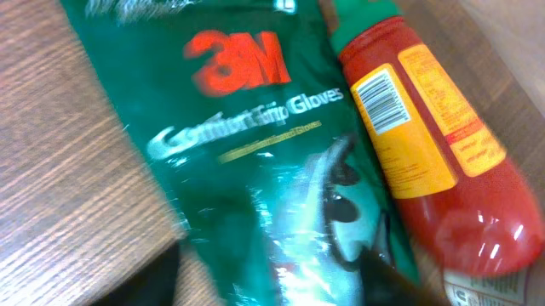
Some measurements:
Which direction, right or left as seen in the image, should the green packet at (218, 68) be nudged to get it farther from the green cap at (356, 14)?
left
Reading the picture like a line of English text, which of the green packet at (218, 68) or the green cap at (356, 14) would you reach last?
the green cap
